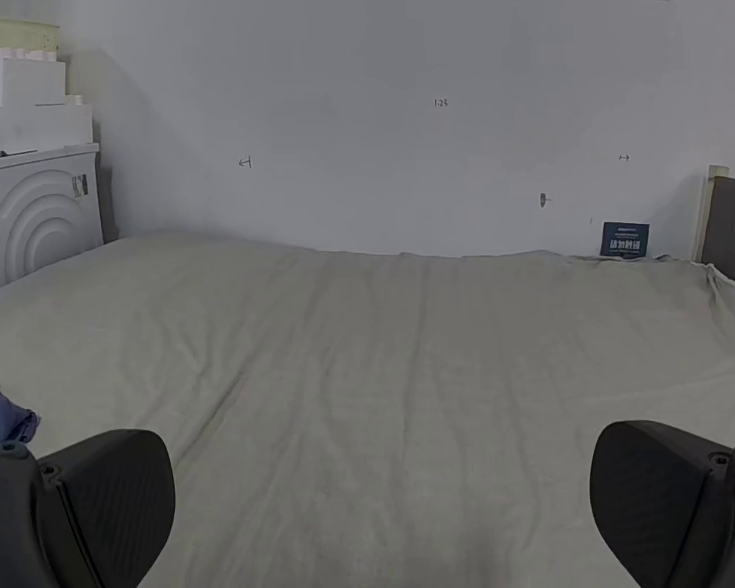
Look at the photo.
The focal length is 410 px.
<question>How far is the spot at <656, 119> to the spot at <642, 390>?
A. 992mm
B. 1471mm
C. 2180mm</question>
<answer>A</answer>
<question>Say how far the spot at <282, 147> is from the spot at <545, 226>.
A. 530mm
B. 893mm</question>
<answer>B</answer>
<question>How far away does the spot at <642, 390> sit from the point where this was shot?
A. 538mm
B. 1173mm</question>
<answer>A</answer>
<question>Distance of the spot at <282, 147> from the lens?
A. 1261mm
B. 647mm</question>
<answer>A</answer>
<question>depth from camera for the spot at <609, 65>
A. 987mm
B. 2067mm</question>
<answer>A</answer>
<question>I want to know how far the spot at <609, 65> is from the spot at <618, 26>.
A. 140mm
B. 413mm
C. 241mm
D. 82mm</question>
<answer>A</answer>
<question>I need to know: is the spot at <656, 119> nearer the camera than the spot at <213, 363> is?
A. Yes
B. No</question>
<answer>B</answer>
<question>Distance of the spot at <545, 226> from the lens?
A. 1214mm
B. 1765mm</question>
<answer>A</answer>
